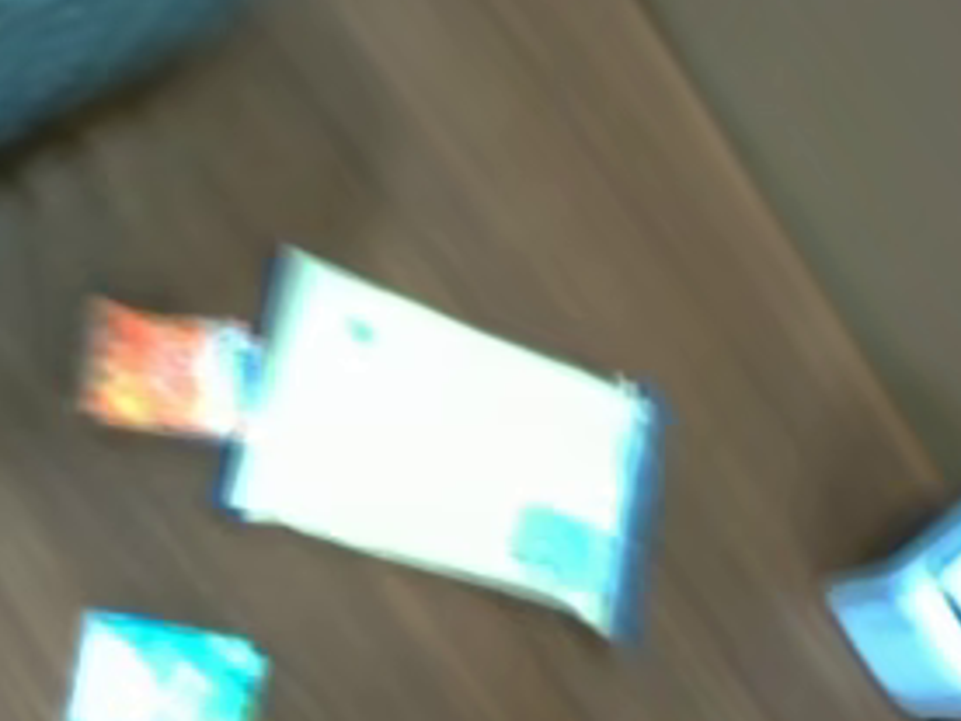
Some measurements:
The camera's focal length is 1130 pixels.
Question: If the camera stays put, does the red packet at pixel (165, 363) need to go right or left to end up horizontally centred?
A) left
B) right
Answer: B

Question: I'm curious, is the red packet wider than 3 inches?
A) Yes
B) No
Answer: B

